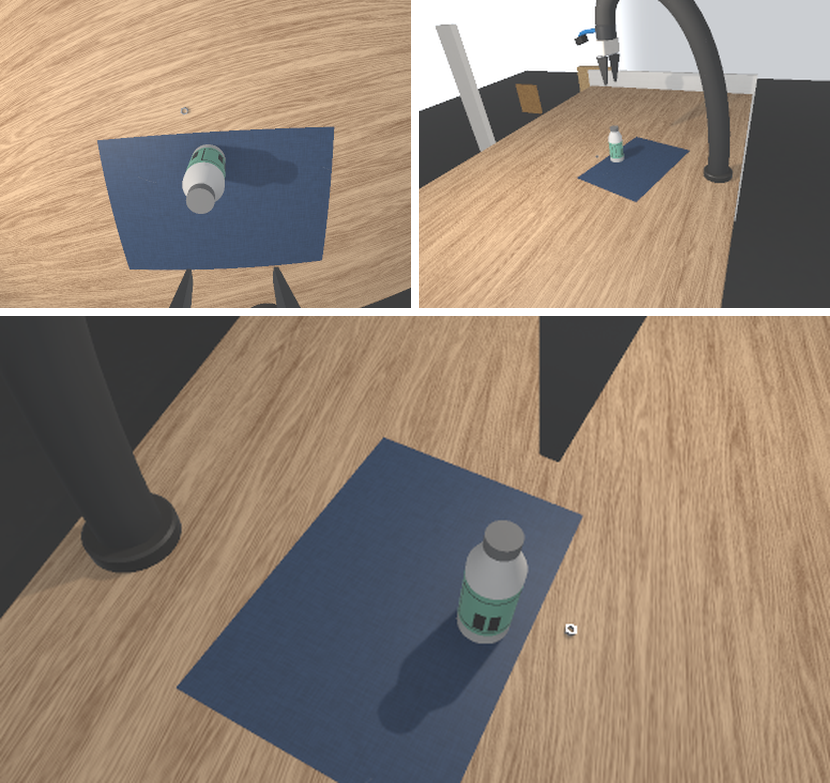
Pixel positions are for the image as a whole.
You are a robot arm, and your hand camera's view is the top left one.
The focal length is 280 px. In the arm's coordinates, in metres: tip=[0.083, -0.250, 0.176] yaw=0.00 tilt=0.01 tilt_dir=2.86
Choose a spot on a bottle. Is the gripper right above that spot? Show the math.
Bottle: pixel (205, 179)
Spot straight below the gripper: (230, 143)
Error right in the image: about -0.028 m
Error up in the image: about -0.009 m
Image right, in the arm's axes = (cos(yaw), sin(yaw)) = (cos(0.00), sin(0.00)) = (1.000, 0.000)
Image up, in the arm's axes = (-sin(yaw), cos(yaw)) = (0.000, 1.000)
Move = error right * image right + error up * image up = -0.028 * (1.000, 0.000) + (-0.009) * (0.000, 1.000) = (-0.028, -0.009) m
New position = tip + move = (0.083, -0.250) + (-0.028, -0.009) = (0.055, -0.259) m
Length of the move = sqrt((-0.028)^2 + (-0.009)^2) = 0.029 m
Lined up (within 0.02 m)? 0.029 >= 0.02, so no
